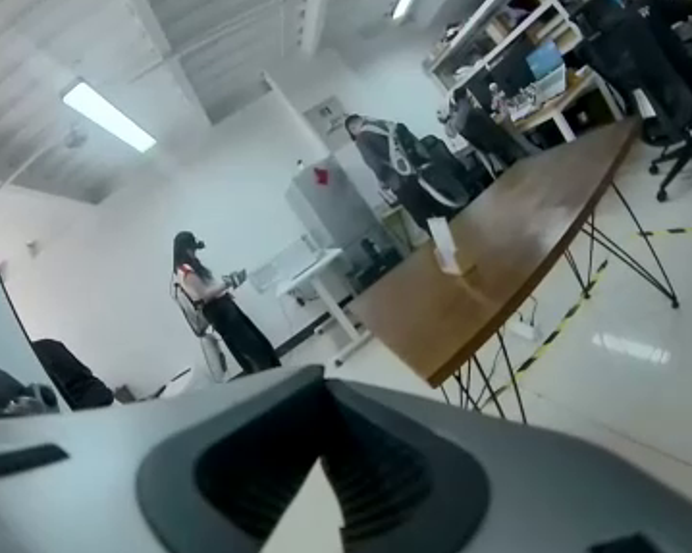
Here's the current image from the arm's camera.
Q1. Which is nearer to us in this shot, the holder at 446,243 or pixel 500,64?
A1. The closer one is the holder at 446,243.

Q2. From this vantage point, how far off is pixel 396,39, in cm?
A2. It's roughly 326.1 centimeters from the lens.

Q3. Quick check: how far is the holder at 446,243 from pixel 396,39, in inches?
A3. It's about 164.2 inches.

